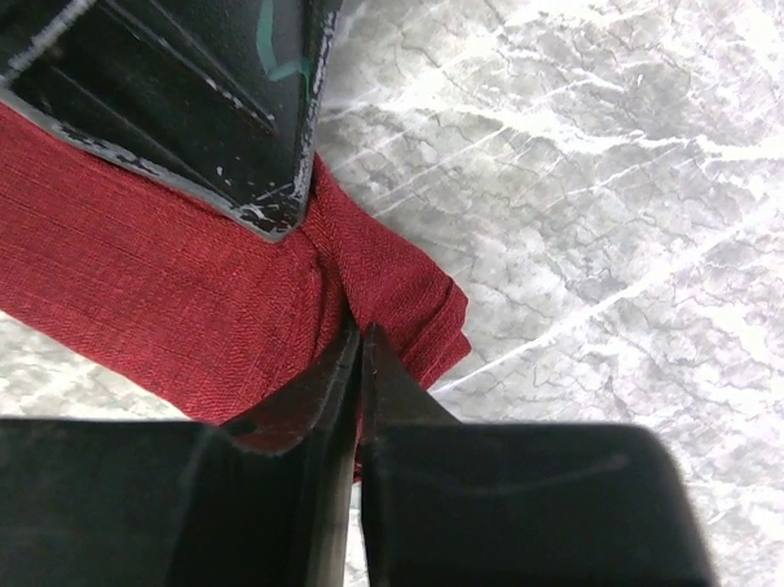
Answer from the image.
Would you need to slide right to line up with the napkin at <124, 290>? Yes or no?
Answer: no
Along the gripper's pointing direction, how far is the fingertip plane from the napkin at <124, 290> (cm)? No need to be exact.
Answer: 1cm
